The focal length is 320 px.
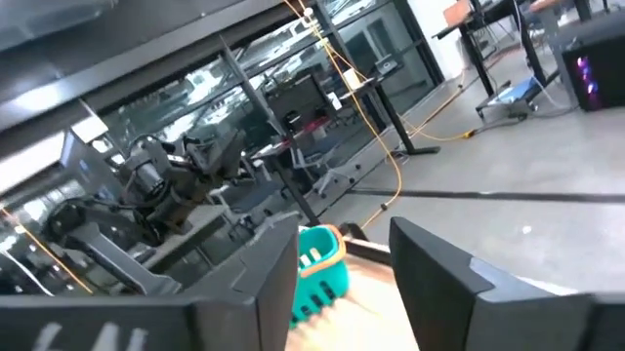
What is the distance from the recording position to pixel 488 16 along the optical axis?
2.678m

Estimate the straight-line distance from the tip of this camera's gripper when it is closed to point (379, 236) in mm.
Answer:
2346

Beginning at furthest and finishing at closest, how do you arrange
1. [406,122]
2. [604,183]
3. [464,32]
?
[406,122], [464,32], [604,183]

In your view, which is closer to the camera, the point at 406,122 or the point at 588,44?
the point at 588,44

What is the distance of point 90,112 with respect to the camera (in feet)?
9.703

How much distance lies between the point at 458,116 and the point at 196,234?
134.36 inches

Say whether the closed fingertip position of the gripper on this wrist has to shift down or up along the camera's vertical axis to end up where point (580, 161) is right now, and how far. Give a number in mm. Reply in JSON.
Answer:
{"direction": "up", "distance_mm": 108}

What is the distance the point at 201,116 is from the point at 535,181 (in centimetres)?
321.5

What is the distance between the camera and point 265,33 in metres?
3.819

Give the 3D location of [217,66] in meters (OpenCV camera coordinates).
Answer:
(-1.147, -1.263, 3.636)

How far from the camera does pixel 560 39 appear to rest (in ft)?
7.693

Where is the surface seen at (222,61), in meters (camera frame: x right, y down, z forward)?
(-1.097, -1.326, 3.656)

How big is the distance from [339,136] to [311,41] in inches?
51.97

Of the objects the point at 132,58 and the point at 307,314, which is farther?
the point at 132,58

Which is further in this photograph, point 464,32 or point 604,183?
point 464,32

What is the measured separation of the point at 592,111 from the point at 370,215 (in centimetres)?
180.3

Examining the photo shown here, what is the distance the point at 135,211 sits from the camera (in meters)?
0.555

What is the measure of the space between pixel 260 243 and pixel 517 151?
9.045 ft

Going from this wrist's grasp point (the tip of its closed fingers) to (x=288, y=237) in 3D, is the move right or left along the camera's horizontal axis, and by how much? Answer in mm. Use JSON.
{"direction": "left", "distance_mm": 18}

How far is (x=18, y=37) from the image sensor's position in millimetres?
2471

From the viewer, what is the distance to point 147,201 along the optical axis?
0.546m

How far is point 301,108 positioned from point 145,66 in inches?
71.92

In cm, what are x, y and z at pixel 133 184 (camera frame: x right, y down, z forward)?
(-31.6, 1.5, 54.1)

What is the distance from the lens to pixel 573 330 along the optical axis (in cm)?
3.9

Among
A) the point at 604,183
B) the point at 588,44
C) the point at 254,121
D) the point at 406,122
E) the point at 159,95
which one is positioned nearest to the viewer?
the point at 604,183

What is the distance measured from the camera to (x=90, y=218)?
0.593 m

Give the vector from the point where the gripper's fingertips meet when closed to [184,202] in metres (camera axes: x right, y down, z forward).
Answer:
(-0.241, 0.027, 0.438)
